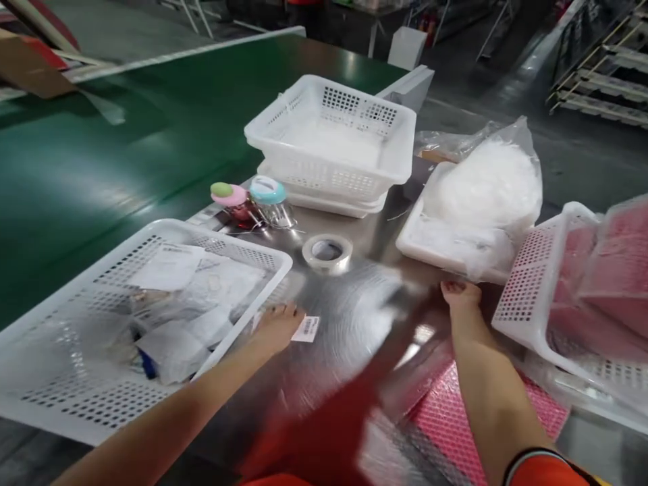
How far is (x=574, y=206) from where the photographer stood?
31.5cm

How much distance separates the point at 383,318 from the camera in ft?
1.623

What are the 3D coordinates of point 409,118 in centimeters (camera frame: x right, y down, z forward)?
(22.6, -44.5, 54.5)

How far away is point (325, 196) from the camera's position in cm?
53.5

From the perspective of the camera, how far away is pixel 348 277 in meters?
0.574

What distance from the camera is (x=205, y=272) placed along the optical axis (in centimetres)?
58.2

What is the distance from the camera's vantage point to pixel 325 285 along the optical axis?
574 mm

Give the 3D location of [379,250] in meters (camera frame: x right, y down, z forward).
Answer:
(0.193, 0.036, 0.722)

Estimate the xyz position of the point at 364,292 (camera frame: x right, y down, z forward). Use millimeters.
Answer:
(104, 168, 543)

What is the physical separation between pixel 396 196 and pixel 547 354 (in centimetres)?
67.9

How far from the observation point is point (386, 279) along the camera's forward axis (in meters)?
0.553

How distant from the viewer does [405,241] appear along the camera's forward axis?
44.9cm

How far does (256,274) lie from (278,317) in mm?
184

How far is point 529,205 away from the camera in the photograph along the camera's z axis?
38.4 centimetres

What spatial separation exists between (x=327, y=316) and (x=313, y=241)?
0.245 meters
